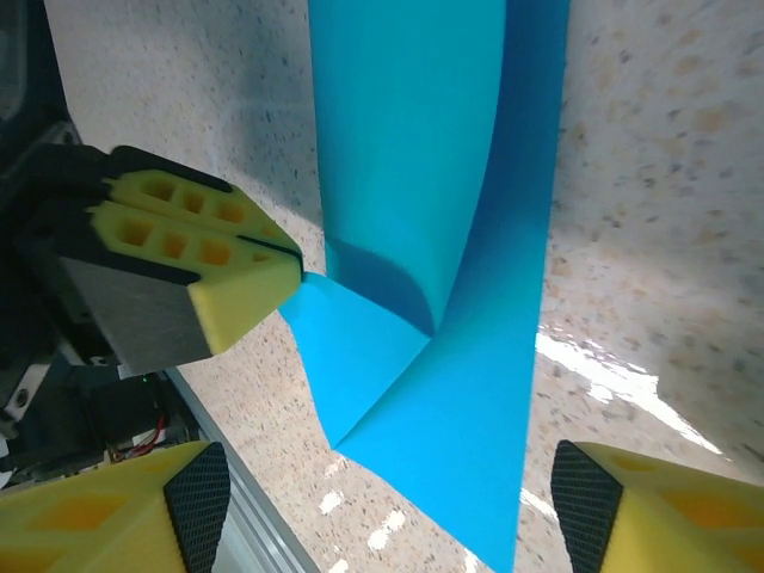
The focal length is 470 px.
In the left-right direction, the paper @ x=414, y=346 is displaced from the claw by 1 centimeter to the right.
Relative to the camera, the paper @ x=414, y=346 sits at a depth of 16 centimeters.
